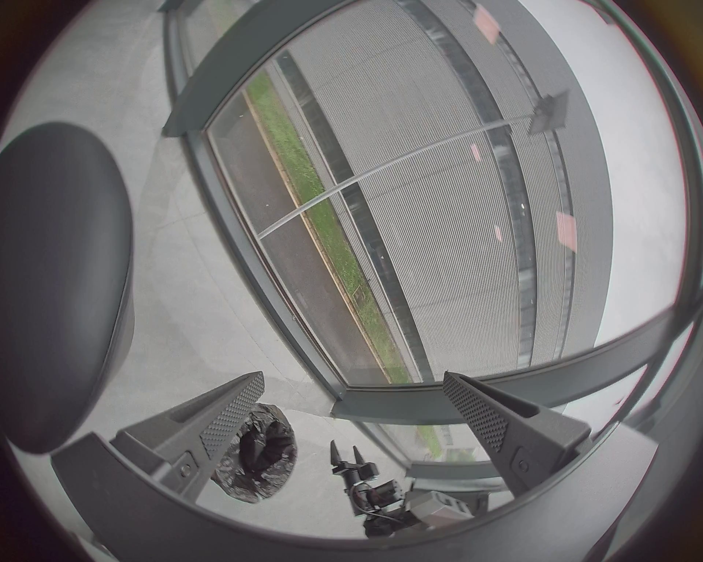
Pick the nearer of the point at 415,260 and the point at 379,399.
point at 415,260

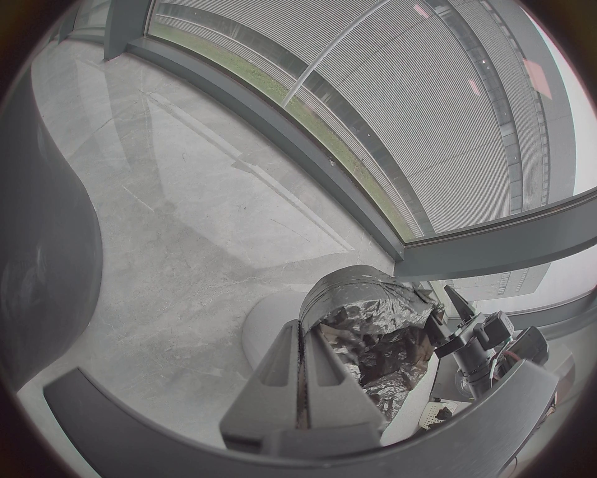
Pick the nearer of the point at 205,349 and the point at 242,197.
point at 205,349

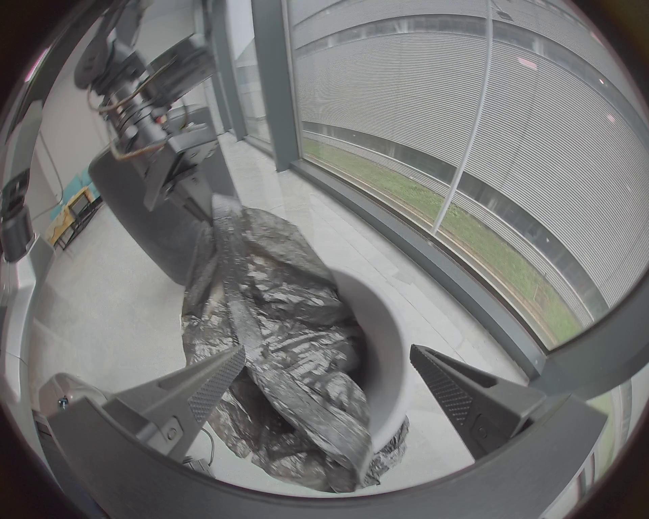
Pick the nearer of the point at 376,323 and the point at 298,105.
point at 376,323

